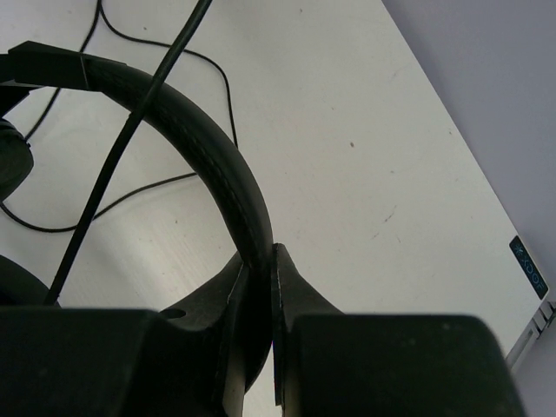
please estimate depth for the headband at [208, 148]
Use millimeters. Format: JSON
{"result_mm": 106}
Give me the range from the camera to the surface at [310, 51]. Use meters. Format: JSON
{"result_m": 0.476}
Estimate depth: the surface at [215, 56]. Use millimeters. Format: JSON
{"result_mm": 413}
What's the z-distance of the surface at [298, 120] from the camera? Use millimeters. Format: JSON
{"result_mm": 442}
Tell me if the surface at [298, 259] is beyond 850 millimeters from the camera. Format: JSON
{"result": false}
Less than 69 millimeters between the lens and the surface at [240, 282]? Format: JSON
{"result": false}
